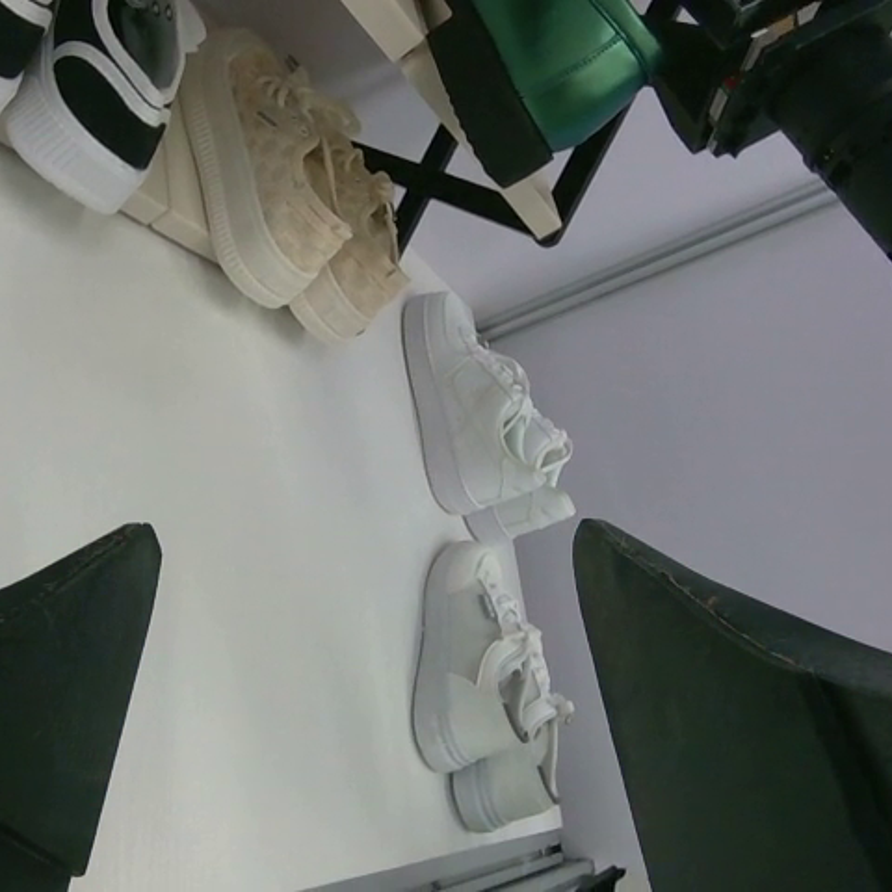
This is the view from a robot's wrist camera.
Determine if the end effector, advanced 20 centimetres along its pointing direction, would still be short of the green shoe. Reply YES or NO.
YES.
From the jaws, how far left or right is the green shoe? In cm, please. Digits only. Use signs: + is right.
+9.1
